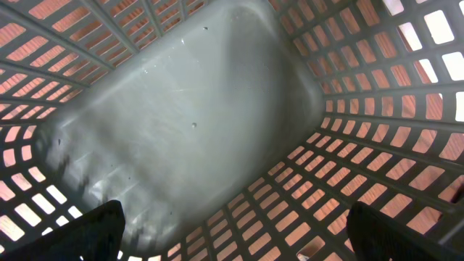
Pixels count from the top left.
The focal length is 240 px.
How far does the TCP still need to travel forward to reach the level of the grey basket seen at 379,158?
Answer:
around 137 millimeters
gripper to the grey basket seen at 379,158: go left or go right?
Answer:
right
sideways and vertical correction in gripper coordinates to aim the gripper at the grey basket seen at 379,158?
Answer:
154 millimeters to the right, 62 millimeters down
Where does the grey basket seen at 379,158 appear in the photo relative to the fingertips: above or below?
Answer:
above
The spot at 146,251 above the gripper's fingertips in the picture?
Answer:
no
